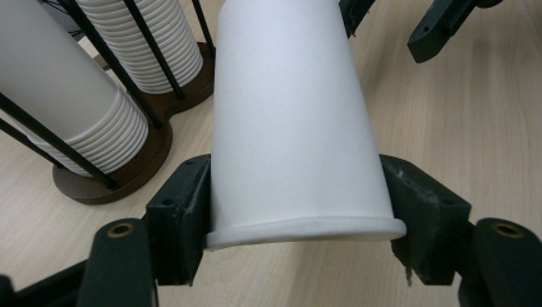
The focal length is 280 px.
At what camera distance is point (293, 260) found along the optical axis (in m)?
0.176

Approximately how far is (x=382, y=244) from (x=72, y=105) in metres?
0.219

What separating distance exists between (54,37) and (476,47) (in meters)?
0.340

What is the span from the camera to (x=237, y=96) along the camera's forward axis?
2.91 inches

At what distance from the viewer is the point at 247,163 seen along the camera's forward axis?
0.220ft

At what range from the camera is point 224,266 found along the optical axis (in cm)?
18.0

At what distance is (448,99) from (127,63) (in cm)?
28.1

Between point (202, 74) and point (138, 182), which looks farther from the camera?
point (202, 74)

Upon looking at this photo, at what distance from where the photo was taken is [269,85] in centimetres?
7.0

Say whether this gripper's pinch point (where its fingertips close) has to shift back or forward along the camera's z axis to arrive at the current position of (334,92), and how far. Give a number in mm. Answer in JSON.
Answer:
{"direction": "back", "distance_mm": 43}

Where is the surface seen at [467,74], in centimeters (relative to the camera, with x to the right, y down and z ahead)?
(17.3, -7.0, 24.2)

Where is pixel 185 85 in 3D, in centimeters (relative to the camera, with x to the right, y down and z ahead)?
(-8.5, -6.9, 27.6)

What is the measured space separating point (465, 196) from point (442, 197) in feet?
0.491

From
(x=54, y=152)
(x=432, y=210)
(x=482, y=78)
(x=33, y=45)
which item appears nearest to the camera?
(x=432, y=210)

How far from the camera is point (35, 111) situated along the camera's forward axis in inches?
6.75

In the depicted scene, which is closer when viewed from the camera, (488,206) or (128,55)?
(488,206)

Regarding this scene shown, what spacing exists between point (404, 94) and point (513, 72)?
9.3 centimetres

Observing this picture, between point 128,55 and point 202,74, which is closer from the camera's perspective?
point 128,55

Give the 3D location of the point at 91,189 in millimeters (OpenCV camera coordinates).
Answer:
(-143, 29, 220)

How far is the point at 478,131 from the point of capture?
0.208 meters

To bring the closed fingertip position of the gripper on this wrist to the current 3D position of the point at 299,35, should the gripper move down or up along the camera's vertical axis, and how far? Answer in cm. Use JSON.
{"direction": "up", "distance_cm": 4.0}

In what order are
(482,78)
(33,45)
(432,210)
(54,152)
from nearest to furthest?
(432,210) < (33,45) < (54,152) < (482,78)

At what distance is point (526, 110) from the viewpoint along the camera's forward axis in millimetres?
212

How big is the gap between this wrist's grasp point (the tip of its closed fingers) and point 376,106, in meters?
0.156

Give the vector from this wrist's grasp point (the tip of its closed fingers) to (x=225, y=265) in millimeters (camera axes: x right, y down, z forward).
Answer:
(-39, 65, 67)

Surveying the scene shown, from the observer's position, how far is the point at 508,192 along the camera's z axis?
17.9cm
